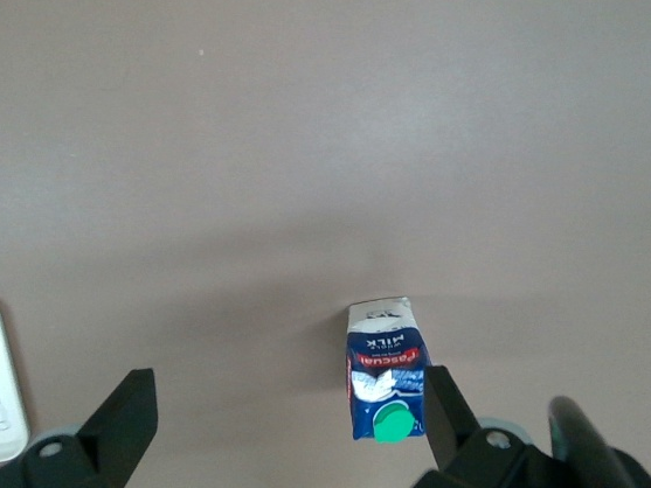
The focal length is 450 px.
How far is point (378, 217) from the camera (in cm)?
53.8
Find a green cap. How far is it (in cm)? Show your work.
Location: (393, 420)
Opposite edges: (374, 423), (414, 420)
Apparent span = √((414 - 374)² + (423 - 420)²) = 40 px
Physical span ≈ 3.4 cm
Depth = focal length · physical span / apparent span = 450 · 3.4 / 40 = 38.2 cm
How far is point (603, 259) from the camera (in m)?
0.53
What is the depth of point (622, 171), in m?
0.52
